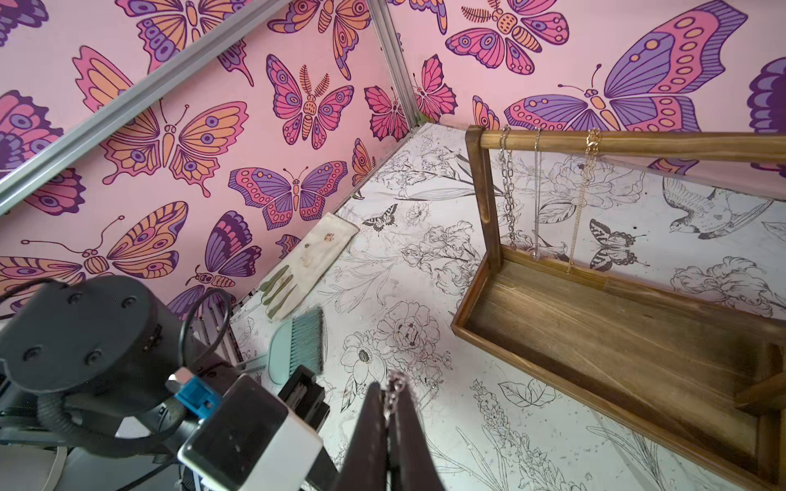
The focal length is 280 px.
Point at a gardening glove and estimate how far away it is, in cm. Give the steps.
Location: (306, 263)
Opposite edges: (265, 309), (348, 222)
Size in the image = √((348 − 265)² + (309 − 222)²) = 120 px
Real size ≈ 25.7 cm
Depth = focal length × real size / size in the image = 280 × 25.7 / 120 = 60.0 cm
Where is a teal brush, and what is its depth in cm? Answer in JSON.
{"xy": [306, 344], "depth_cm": 50.9}
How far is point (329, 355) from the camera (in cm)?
49.0
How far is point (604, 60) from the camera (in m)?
0.425
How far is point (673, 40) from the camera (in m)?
0.359
